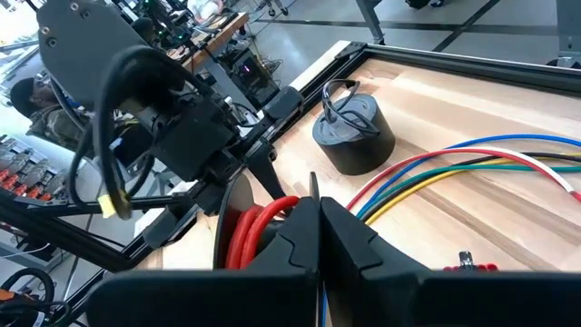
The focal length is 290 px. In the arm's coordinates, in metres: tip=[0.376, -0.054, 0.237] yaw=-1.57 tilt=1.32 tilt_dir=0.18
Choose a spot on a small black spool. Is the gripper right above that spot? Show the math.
Small black spool: pixel (358, 150)
Going straight down, the gripper lands: below the picture
Error right in the picture ≈ -0.021 m
Error up in the picture ≈ 0.256 m
Picture right, in the arm's axes = (cos(yaw), sin(yaw)) = (cos(-1.57), sin(-1.57)) = (0.001, -1.000)
Picture up, in the arm's axes = (-sin(yaw), cos(yaw)) = (1.000, 0.001)
Move = error right × picture right + error up × picture up = -0.021 × (0.001, -1.000) + 0.256 × (1.000, 0.001) = (0.256, 0.021) m
New position = tip + move = (0.376, -0.054) + (0.256, 0.021) = (0.632, -0.033) m
Distance to move = √(0.256² + 0.021²) = 0.257 m
Lined up (within 0.02 m)? 0.257 ≥ 0.02, so no
